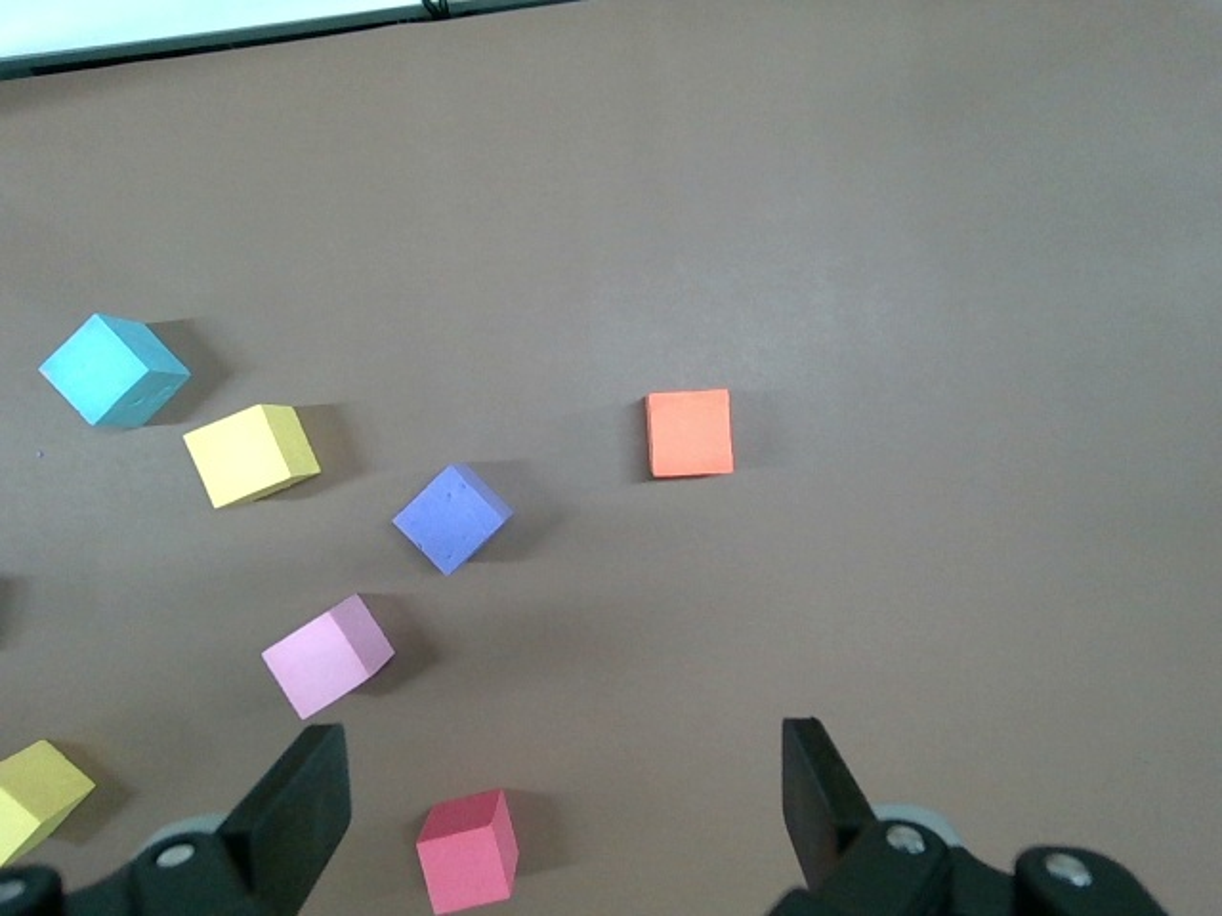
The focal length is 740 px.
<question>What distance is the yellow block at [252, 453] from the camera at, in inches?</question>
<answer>21.5</answer>
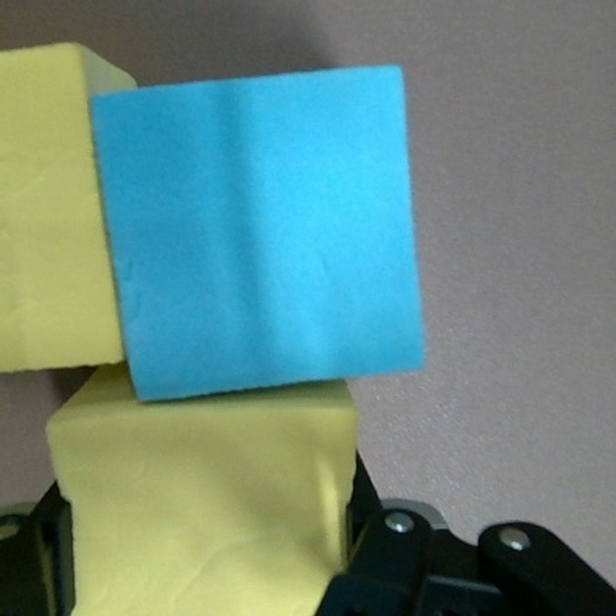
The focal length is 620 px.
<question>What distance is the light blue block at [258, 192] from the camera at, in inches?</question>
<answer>4.7</answer>
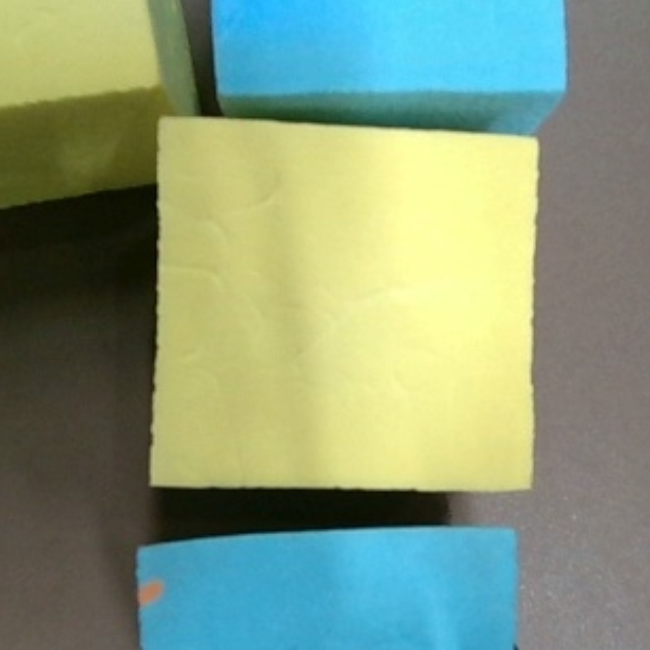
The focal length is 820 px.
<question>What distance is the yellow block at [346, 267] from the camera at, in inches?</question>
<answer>5.2</answer>
